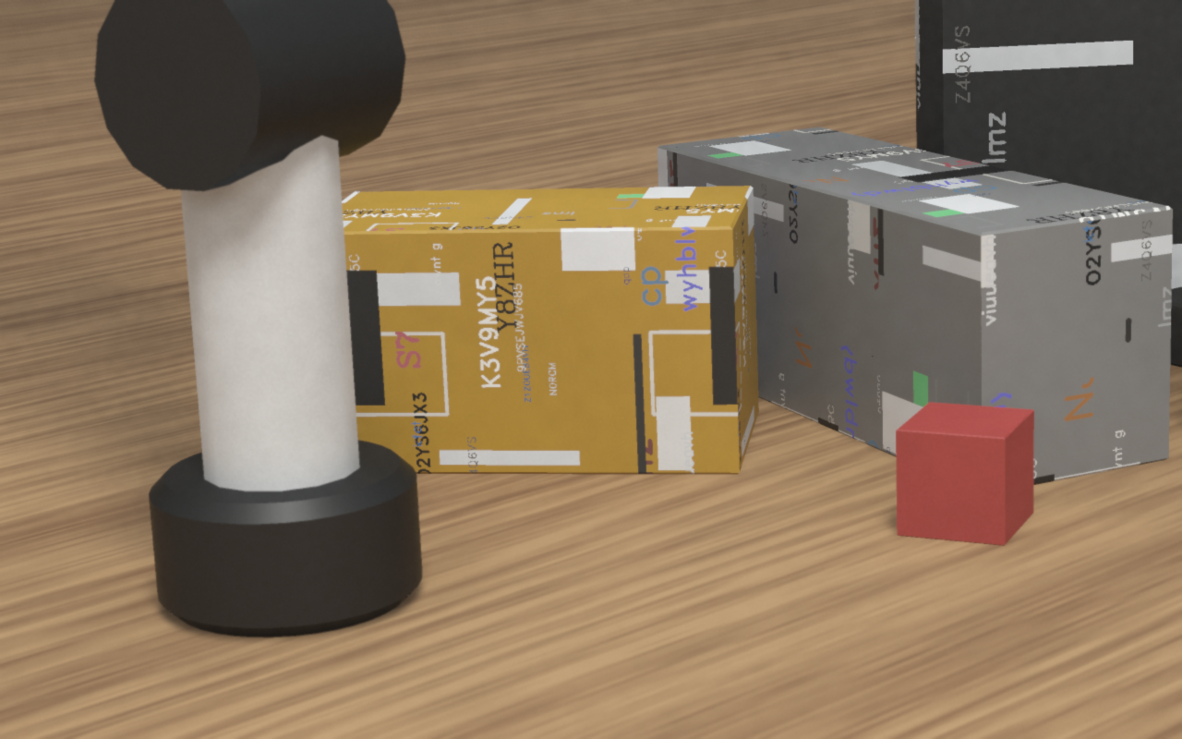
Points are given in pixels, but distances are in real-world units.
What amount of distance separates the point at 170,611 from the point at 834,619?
0.168 metres

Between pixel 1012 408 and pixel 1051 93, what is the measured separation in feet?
0.646

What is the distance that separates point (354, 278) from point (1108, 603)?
25.0cm

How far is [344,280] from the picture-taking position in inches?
24.57

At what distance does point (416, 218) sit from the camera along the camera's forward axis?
755mm

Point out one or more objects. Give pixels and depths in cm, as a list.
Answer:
- cube (965, 473): 66.4 cm

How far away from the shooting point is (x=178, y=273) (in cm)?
106.9

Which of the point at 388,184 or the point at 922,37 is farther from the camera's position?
the point at 388,184

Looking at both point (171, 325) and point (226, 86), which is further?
point (171, 325)

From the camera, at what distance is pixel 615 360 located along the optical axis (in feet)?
2.413

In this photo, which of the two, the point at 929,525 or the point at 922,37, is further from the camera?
the point at 922,37

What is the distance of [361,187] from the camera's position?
4.146 ft

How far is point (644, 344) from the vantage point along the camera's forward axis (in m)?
0.733

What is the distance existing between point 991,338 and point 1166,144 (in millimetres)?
189

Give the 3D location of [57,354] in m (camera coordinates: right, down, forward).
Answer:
(-0.200, -0.006, 0.930)

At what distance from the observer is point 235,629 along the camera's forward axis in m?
0.616

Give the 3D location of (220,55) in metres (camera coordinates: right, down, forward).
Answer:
(-0.087, -0.074, 0.582)

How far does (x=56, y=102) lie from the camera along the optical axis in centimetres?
164.5
